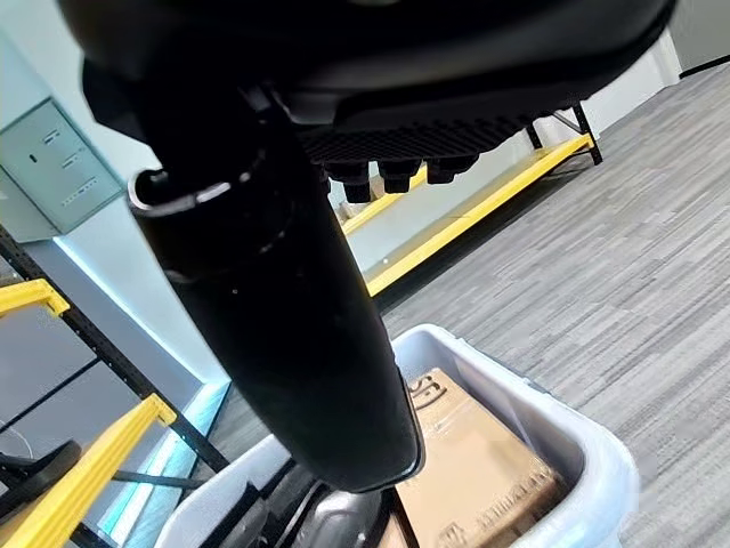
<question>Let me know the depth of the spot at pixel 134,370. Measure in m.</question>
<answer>0.930 m, roughly.</answer>
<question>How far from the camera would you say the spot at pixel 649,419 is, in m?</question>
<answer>Roughly 0.715 m from the viewpoint.</answer>
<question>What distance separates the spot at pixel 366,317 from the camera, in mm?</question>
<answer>The spot at pixel 366,317 sits about 72 mm away.</answer>
